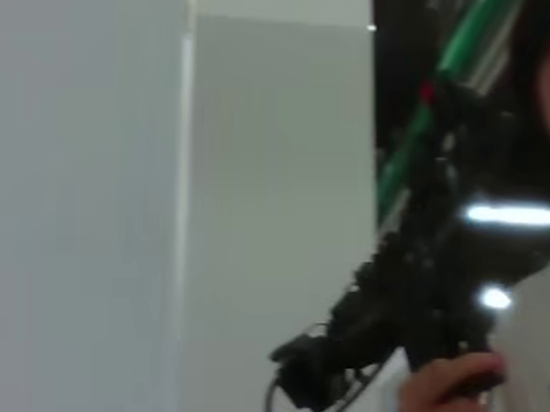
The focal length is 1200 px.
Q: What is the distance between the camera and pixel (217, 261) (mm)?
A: Close to 1760 mm.
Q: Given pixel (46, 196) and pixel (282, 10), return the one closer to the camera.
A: Pixel (46, 196) is the nearer one.
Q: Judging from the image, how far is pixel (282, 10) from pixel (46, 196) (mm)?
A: ~1174 mm
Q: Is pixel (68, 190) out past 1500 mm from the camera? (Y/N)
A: N.
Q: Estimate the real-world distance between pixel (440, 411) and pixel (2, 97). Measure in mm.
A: It's about 426 mm.
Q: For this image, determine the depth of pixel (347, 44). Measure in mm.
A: It's roughly 1900 mm from the lens.
